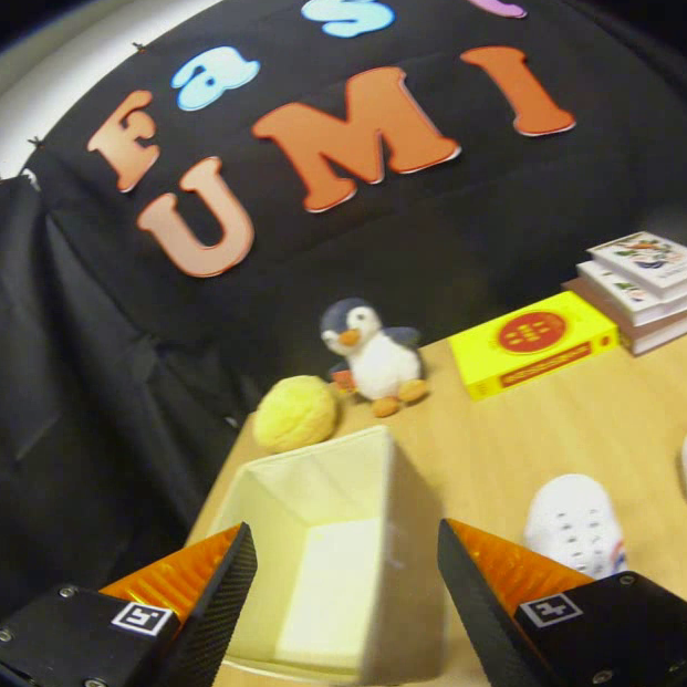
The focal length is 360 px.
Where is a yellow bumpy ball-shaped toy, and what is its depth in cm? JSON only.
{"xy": [297, 417], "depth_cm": 62.0}
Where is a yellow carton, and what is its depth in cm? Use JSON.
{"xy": [557, 331], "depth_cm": 51.7}
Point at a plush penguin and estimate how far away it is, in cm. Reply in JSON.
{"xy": [380, 351], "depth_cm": 60.4}
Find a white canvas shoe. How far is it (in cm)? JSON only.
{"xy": [572, 524], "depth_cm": 24.6}
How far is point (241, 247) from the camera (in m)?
0.817
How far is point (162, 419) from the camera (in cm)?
100.8
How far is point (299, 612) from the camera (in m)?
0.343
